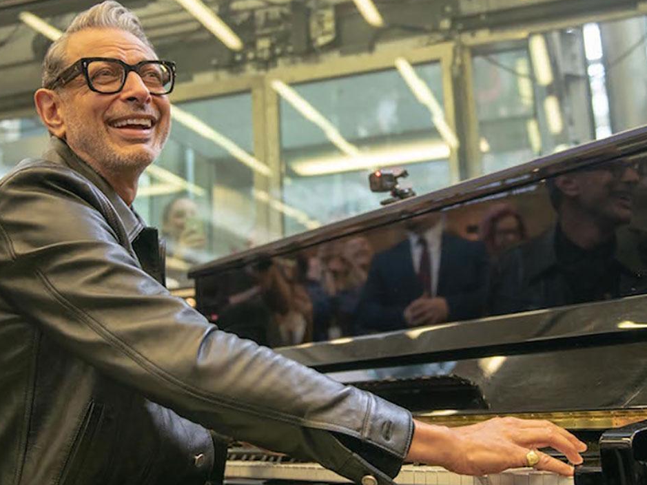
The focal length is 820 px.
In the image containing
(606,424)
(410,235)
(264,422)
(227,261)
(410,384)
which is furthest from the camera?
(227,261)

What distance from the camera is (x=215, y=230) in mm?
4868

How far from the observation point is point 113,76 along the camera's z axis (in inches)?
65.5

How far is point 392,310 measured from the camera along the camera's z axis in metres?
2.49

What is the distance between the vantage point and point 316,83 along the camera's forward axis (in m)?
4.78

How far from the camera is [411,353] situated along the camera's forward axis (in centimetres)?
224

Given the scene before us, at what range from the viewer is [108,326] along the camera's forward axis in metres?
1.25

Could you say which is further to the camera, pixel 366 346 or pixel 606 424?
pixel 366 346

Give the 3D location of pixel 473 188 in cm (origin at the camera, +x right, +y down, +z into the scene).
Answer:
(40, -15, 218)

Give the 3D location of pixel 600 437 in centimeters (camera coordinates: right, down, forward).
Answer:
(51, 36, 150)

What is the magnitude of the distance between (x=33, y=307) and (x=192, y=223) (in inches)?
142

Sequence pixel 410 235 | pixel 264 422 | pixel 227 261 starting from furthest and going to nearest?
pixel 227 261 > pixel 410 235 > pixel 264 422

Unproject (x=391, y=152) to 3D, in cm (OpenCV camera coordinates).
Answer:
(40, -52, 472)

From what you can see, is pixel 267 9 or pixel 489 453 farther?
pixel 267 9

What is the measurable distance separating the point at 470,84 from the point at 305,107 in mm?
987

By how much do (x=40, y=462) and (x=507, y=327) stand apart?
1178 mm

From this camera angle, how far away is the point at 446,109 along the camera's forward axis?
4532 mm

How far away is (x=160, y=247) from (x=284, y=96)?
323 cm

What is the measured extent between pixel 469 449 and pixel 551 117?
334 cm

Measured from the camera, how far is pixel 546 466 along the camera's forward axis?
1.33m

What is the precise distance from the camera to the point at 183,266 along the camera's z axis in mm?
4828

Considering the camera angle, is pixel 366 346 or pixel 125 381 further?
pixel 366 346

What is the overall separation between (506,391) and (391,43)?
3066 millimetres
